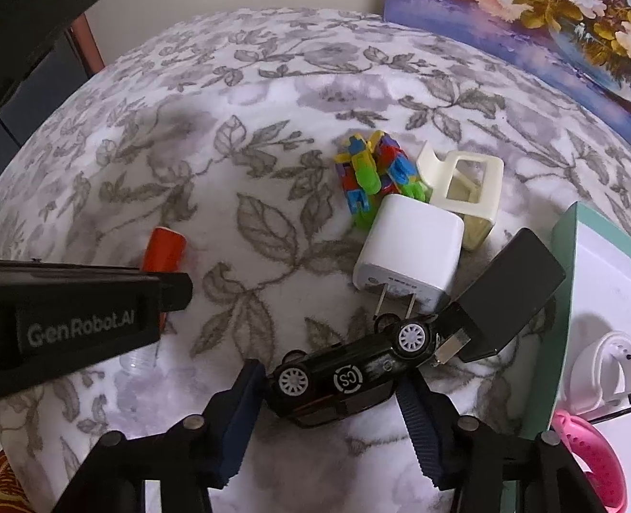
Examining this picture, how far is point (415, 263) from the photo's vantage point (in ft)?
0.362

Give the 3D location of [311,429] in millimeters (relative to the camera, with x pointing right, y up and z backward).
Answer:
(-2, -72, -109)

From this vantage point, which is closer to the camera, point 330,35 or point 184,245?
point 184,245

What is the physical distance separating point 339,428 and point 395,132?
0.185m

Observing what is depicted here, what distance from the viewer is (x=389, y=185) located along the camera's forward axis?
0.431 ft

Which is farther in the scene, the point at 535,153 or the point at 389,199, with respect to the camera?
the point at 535,153

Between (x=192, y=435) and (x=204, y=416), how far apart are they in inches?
0.42

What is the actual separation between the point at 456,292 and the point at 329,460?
0.098 m

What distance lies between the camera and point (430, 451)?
0.066 metres

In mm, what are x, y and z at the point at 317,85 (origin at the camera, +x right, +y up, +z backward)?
(1, 140, -212)

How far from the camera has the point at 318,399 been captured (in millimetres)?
92

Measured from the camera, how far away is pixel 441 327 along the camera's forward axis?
0.107 meters

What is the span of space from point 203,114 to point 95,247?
0.450 feet

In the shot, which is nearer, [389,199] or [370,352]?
[370,352]

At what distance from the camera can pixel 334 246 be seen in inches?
5.88

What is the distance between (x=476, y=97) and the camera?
0.647 ft

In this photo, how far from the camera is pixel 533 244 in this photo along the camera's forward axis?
0.097 meters

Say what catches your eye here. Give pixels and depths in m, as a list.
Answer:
- glossy black toy car [351,377]: 0.093 m
